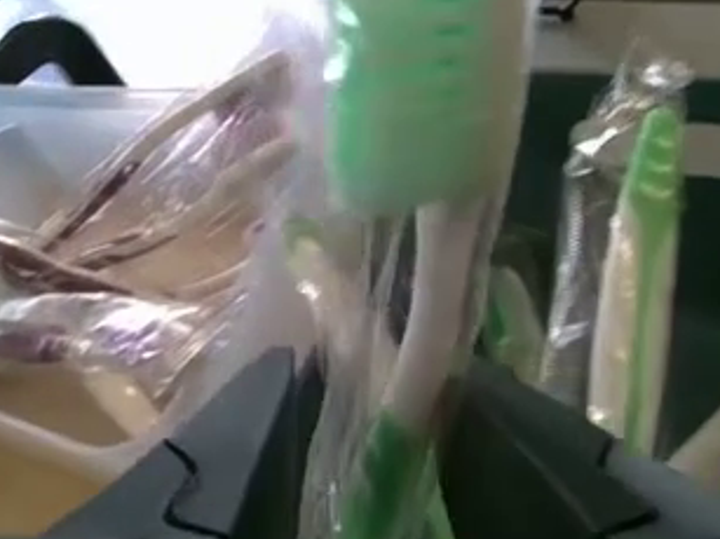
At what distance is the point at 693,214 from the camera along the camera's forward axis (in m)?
0.191

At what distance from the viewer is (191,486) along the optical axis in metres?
0.064

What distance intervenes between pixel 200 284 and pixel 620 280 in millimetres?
132

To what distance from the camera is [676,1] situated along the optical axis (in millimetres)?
1620

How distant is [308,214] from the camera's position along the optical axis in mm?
186

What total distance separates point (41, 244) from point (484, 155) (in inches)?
8.25

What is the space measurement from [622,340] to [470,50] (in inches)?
3.55

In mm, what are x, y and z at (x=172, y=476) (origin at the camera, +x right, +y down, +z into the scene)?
(-16, 18, 66)

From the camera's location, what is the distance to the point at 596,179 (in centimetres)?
16.3

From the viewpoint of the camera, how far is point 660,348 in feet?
0.490

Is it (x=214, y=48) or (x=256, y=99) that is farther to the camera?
(x=214, y=48)

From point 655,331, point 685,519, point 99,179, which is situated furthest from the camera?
point 99,179

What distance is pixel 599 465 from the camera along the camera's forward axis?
0.072 m

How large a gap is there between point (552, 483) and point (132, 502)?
3.6 centimetres

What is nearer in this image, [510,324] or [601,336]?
[601,336]

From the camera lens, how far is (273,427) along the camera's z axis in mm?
77

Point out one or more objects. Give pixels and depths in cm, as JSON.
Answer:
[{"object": "wrapped green toothbrush", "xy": [428, 55], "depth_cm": 7.7}]

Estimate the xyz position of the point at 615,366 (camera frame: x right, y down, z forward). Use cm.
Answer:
(4.8, 1.8, 14.9)
